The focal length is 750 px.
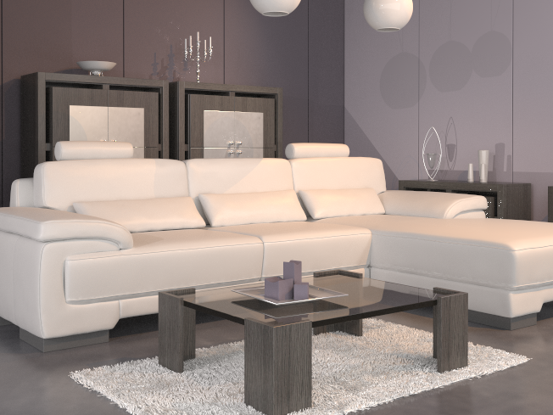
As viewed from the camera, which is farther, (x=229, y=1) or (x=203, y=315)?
(x=229, y=1)

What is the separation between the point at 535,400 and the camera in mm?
2480

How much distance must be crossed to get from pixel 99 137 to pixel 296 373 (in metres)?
3.72

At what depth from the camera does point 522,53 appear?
600cm

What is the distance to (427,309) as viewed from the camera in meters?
3.88

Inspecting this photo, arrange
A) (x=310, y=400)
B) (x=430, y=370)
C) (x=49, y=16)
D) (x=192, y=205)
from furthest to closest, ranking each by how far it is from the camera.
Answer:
1. (x=49, y=16)
2. (x=192, y=205)
3. (x=430, y=370)
4. (x=310, y=400)

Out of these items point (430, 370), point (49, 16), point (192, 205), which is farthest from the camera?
point (49, 16)

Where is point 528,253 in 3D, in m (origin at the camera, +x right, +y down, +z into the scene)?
(1.12, 0.20, 3.39)

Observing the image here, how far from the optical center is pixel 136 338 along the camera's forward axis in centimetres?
326

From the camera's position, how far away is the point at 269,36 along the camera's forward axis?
7041mm

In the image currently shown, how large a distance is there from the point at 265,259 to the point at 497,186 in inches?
111

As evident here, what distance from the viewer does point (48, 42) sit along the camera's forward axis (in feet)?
18.8

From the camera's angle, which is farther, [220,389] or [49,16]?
[49,16]

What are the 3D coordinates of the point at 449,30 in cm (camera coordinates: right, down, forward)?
(153, -156, 656)

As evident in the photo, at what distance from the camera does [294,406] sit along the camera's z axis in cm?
232

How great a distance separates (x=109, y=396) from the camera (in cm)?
248

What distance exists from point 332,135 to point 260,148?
1286 mm

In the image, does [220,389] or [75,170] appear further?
[75,170]

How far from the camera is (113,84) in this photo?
569 centimetres

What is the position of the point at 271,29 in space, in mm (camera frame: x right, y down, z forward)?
(-44, -1694, 7053)

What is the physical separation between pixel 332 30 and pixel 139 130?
2.65m

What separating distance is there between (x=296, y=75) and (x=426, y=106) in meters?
1.31

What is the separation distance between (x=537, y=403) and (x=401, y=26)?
2.76 metres
